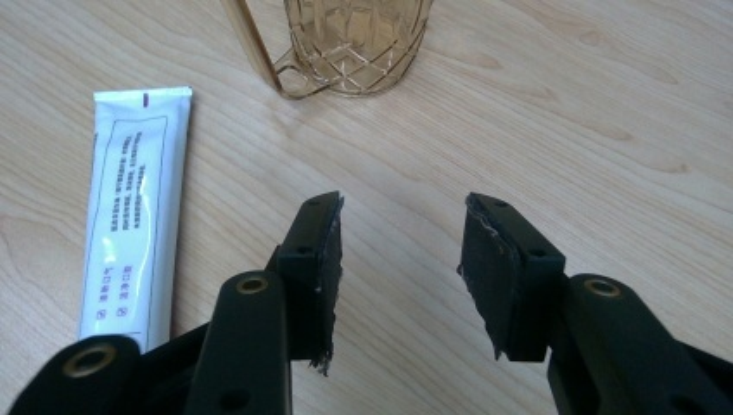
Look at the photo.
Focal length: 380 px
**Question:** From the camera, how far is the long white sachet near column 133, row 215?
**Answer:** Approximately 15.6cm.

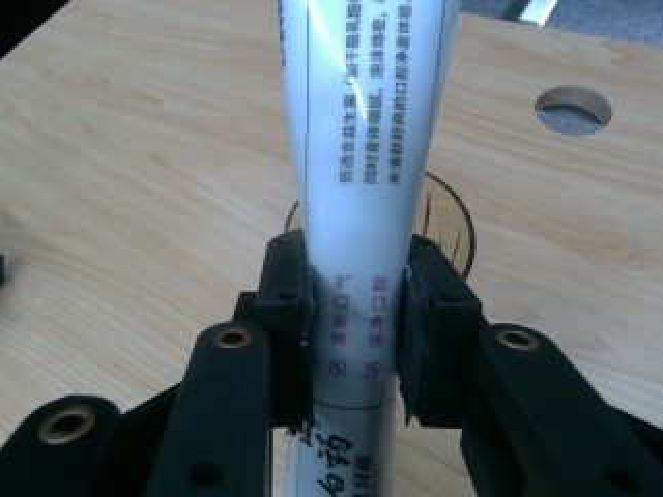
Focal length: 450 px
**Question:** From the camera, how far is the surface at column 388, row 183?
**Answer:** Approximately 7.9cm.

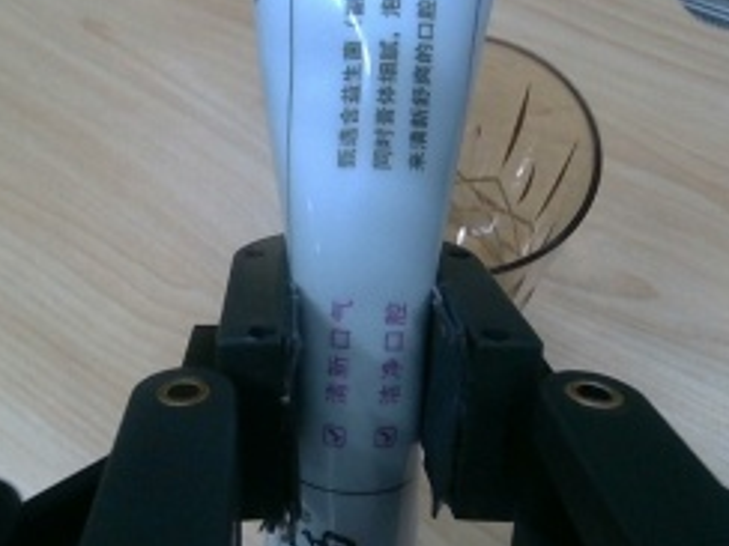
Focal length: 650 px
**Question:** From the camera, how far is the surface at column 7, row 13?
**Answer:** Approximately 34.0cm.

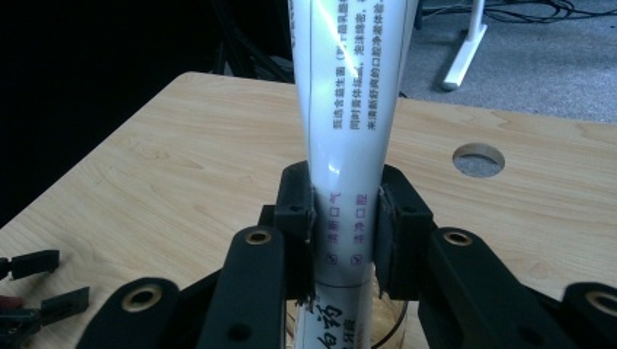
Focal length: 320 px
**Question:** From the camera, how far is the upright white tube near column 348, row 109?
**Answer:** Approximately 7.7cm.

